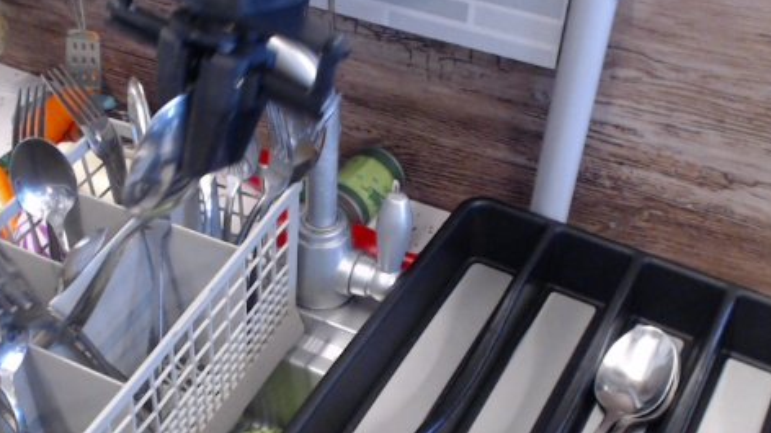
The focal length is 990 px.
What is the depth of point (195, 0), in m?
0.346
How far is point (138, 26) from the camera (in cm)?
37.4
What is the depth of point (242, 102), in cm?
35.8
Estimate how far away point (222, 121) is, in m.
0.358
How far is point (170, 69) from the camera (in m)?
0.361
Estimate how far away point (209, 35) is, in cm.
37.2
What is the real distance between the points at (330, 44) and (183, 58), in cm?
5.8
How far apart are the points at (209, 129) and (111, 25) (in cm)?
6.2
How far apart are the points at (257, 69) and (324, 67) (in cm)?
2.7
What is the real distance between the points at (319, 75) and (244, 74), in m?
0.028
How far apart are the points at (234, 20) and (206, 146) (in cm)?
4.7
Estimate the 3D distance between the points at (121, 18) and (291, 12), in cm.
6.8
